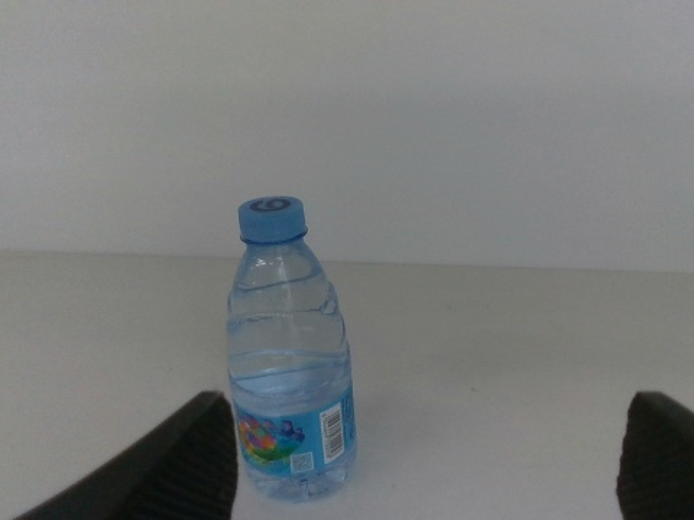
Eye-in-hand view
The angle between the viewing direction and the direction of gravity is 67°.
